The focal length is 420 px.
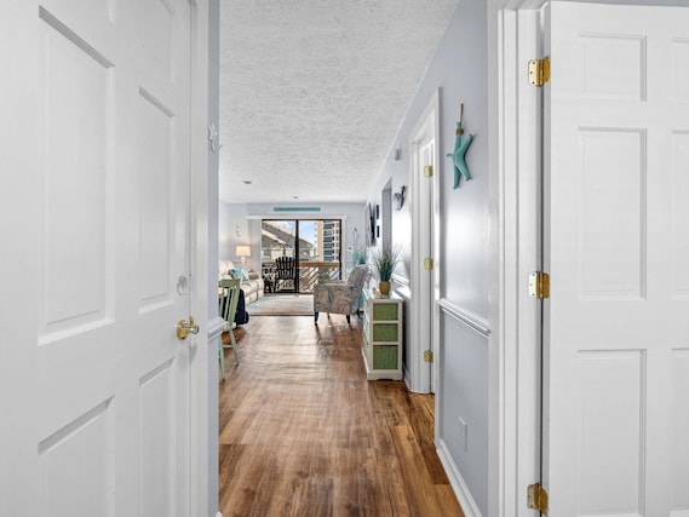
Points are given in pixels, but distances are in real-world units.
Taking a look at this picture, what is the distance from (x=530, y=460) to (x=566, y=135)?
1.14 metres

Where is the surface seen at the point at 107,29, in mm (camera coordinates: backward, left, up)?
(-934, 525, 507)

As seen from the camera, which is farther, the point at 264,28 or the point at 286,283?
the point at 286,283

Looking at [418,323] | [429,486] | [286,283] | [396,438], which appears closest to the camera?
[429,486]

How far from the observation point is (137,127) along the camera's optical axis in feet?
3.52

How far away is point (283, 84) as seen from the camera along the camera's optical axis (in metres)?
3.04

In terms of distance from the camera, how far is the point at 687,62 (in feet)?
4.63

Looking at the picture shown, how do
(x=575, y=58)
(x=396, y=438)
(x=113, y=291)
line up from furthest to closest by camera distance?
(x=396, y=438), (x=575, y=58), (x=113, y=291)

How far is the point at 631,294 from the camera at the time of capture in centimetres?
143

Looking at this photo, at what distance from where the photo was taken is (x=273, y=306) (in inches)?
335

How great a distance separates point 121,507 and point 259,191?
7861 millimetres

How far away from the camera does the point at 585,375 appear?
1.43 m

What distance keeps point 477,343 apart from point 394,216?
3042 millimetres

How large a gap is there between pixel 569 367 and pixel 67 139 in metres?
1.55

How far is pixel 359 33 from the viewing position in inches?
91.1

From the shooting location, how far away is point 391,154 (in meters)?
4.85

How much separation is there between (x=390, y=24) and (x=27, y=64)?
1.95 meters

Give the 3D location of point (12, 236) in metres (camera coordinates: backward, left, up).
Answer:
(-0.66, 0.52, 0.03)

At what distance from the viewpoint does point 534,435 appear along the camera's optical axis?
149 cm

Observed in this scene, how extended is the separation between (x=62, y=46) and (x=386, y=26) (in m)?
1.83

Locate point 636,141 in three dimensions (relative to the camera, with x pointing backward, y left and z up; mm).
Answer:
(-1411, -986, 397)

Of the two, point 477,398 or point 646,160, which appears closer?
point 646,160

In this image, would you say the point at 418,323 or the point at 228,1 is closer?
the point at 228,1
